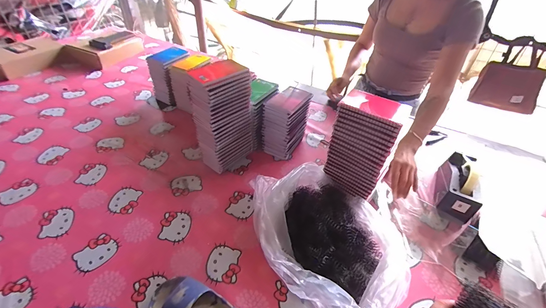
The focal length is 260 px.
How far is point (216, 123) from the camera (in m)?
0.68
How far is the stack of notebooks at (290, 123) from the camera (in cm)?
81.2
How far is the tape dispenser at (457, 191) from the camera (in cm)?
71.3
